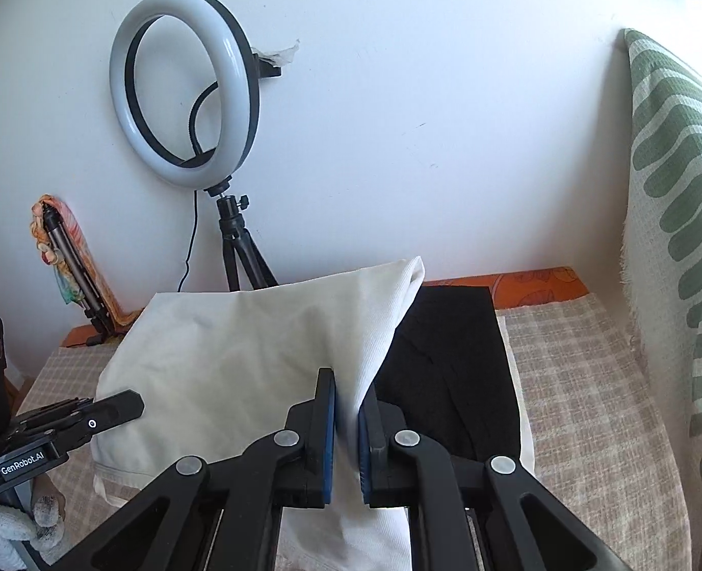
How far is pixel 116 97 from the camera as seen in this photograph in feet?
0.87

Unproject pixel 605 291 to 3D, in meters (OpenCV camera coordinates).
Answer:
(0.492, 0.008, 0.457)

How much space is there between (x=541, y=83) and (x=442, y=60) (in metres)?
0.13

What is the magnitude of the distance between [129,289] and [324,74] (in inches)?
20.90

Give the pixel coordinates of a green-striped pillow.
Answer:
[683,246]

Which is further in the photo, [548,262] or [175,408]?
[548,262]

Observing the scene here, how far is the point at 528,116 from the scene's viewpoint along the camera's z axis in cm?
31.0

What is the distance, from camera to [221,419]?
153 mm

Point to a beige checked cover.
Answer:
[586, 399]

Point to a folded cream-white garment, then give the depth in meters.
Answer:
(245, 357), 0.173 meters

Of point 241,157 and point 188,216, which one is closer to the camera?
point 241,157

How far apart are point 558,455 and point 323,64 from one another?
483 mm

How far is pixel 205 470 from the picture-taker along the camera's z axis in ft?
0.20

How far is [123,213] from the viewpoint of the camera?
0.41 meters

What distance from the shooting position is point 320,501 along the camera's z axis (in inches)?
2.47

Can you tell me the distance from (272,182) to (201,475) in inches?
15.10

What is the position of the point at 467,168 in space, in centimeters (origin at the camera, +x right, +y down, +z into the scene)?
(15.1, -15.1, 36.5)

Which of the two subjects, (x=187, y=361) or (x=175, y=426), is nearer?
(x=175, y=426)

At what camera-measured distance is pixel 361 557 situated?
89 mm

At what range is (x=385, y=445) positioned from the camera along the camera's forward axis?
0.252 ft

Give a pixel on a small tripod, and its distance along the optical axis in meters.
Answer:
(230,246), 0.372 meters
